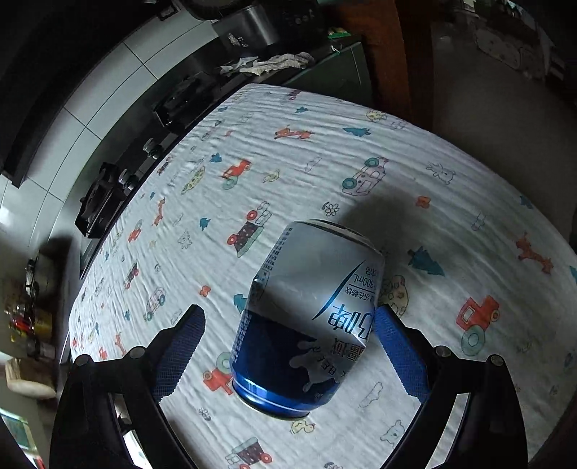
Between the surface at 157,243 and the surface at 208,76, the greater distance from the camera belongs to the surface at 208,76.
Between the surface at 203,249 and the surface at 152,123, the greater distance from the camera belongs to the surface at 152,123.
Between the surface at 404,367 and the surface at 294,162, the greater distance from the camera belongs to the surface at 294,162.
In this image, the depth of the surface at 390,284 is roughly 14.5cm.
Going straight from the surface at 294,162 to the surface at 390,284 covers 15.4cm.
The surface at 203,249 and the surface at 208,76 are 58.3cm apart.
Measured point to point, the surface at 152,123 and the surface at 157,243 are 66.5cm apart.
